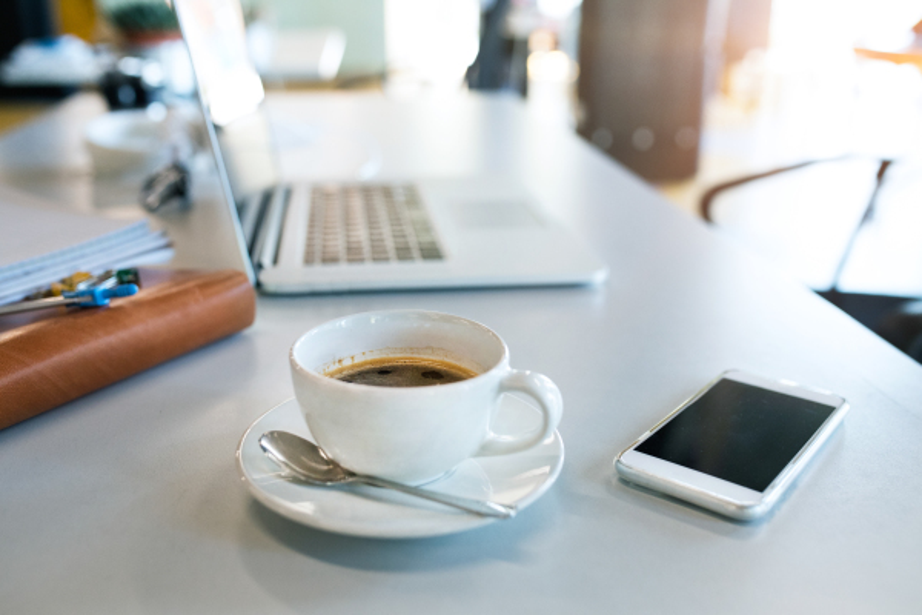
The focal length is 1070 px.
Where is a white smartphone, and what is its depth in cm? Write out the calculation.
Position in the image: (735, 445)
Edge pixels: (624, 478), (845, 408)
Size in pixels = √((845 − 624)² + (478 − 408)²) = 232 px
Real size ≈ 11.0 cm
Depth = focal length × real size / size in pixels = 1070 × 11.0 / 232 = 50.7 cm
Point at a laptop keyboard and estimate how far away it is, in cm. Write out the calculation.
Position in the image: (369, 226)
Edge pixels: (308, 222), (434, 231)
Size in pixels = √((434 − 308)² + (231 − 222)²) = 126 px
Real size ≈ 9.7 cm
Depth = focal length × real size / size in pixels = 1070 × 9.7 / 126 = 82.4 cm
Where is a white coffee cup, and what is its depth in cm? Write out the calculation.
Position in the image: (414, 411)
Edge pixels: (294, 383), (561, 411)
Size in pixels = √((561 − 294)² + (411 − 383)²) = 268 px
Real size ≈ 11.5 cm
Depth = focal length × real size / size in pixels = 1070 × 11.5 / 268 = 45.9 cm
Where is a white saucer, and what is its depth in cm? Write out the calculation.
Position in the image: (400, 506)
Edge pixels: (249, 488), (560, 472)
Size in pixels = √((560 − 249)² + (488 − 472)²) = 311 px
Real size ≈ 13.3 cm
Depth = focal length × real size / size in pixels = 1070 × 13.3 / 311 = 45.8 cm
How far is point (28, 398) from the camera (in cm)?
53.5
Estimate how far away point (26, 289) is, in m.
0.630
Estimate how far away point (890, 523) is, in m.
0.466
